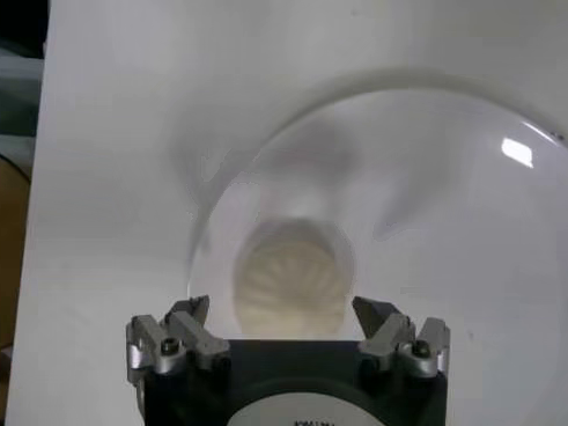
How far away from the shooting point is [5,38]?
69.6cm

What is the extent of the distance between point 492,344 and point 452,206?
109mm

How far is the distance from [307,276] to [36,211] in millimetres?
215

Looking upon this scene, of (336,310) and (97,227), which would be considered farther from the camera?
(97,227)

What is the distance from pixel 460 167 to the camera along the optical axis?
0.28m

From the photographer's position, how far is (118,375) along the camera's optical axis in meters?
0.28

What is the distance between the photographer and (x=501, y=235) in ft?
0.95

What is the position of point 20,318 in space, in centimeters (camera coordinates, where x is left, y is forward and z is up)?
(20.5, 28.1, -8.2)

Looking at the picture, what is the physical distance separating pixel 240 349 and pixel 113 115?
0.704ft

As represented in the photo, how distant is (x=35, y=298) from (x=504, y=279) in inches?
14.15

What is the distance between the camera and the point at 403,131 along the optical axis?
0.896 feet

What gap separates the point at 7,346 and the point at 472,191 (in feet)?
3.99

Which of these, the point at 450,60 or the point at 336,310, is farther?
the point at 450,60

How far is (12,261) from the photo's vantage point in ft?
3.35

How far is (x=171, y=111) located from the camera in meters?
0.29

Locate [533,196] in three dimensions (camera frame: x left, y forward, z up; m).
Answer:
(-0.181, 0.282, 0.012)

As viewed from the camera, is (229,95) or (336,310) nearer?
(336,310)

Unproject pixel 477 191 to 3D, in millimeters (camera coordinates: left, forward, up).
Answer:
(-142, 286, 16)

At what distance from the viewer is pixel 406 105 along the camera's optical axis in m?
0.27

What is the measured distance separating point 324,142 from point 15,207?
108.5 cm

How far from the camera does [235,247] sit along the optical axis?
27.0 cm
